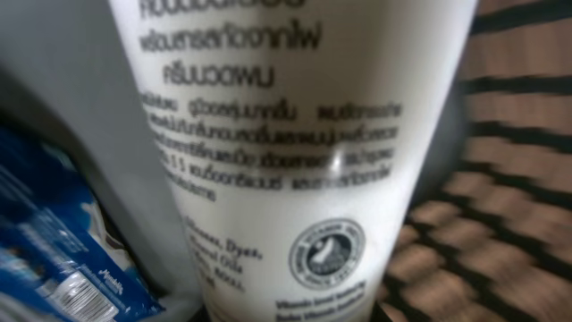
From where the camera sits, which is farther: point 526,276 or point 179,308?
point 179,308

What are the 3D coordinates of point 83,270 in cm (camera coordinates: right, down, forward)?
(-11.4, 6.1, 16.0)

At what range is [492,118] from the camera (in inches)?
6.74

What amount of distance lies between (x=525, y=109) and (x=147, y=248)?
24.1 cm

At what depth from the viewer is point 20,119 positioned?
0.164m

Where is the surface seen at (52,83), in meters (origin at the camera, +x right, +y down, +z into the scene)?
(-0.134, -0.045, 0.163)

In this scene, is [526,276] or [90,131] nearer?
[526,276]

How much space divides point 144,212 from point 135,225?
11mm

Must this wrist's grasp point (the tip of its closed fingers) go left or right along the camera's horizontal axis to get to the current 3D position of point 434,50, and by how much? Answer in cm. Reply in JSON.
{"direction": "right", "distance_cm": 2.4}

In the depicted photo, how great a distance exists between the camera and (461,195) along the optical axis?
18.7 centimetres

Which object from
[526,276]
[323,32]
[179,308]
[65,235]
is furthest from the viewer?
[179,308]

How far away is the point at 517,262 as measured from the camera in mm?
142

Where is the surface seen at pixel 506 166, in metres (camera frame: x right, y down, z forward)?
(0.129, 0.003, 0.169)

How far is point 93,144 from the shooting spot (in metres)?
0.175

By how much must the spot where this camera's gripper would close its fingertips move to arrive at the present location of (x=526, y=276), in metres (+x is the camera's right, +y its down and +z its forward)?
(0.114, 0.020, 0.040)

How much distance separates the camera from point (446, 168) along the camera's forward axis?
0.204 meters

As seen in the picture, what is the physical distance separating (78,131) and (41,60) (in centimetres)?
4.2

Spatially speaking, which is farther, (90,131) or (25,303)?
(90,131)

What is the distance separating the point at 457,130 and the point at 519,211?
64 millimetres

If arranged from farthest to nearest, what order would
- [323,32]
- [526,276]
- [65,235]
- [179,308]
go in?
1. [179,308]
2. [65,235]
3. [526,276]
4. [323,32]

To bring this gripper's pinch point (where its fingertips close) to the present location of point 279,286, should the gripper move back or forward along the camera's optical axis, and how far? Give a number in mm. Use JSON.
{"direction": "back", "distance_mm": 39}

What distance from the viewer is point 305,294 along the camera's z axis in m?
0.057

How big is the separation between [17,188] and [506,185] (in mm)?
262

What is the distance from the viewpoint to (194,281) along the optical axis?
0.211 metres

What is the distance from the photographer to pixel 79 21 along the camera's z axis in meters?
0.158

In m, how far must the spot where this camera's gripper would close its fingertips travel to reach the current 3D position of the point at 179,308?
0.159

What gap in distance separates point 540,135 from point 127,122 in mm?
230
